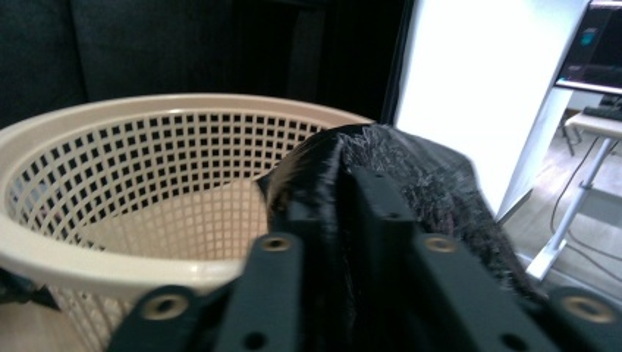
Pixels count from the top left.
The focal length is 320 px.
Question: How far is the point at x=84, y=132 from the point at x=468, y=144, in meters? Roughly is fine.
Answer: roughly 1.75 meters

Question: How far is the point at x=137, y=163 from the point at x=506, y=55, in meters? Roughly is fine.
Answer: roughly 1.65 meters

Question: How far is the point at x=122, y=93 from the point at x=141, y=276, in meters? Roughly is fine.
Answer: roughly 1.21 meters

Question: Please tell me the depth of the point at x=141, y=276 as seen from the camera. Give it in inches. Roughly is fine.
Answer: roughly 3 inches

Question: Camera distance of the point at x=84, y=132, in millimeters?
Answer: roughly 244 millimeters

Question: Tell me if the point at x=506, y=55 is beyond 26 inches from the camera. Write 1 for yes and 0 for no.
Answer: 1

